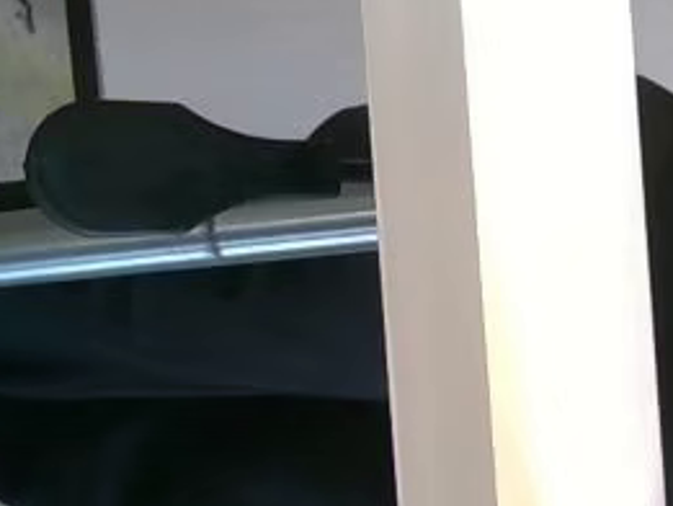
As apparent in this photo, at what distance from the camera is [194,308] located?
0.63 m

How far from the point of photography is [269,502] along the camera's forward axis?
2.170 feet

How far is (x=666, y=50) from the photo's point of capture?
1201 millimetres

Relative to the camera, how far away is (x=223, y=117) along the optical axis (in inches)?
56.10

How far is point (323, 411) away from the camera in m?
0.66

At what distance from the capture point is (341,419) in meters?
0.66

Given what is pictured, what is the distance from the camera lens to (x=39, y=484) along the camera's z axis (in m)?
0.76

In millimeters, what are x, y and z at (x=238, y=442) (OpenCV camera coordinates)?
(-65, 128, 683)

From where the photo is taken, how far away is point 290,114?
1388 millimetres

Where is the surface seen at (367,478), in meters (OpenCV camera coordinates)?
(0.020, 0.142, 0.632)

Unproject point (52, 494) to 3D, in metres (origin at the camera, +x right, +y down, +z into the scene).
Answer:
(-0.208, 0.178, 0.751)

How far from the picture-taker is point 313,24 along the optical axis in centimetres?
138.1
